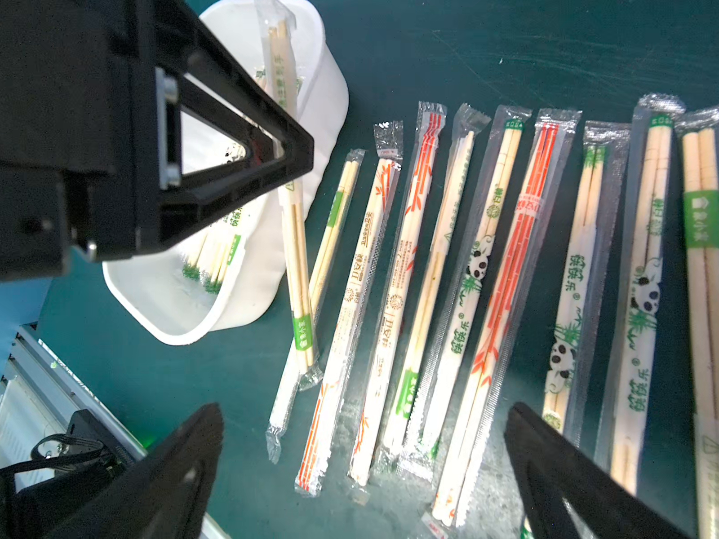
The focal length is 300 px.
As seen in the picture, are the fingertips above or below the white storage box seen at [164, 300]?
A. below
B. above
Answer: A
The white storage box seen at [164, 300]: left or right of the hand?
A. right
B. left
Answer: B
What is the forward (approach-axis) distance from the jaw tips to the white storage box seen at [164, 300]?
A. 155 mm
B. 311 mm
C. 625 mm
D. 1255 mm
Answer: A
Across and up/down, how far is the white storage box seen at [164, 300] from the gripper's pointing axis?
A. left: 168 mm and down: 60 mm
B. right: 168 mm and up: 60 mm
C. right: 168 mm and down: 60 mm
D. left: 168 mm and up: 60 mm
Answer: A
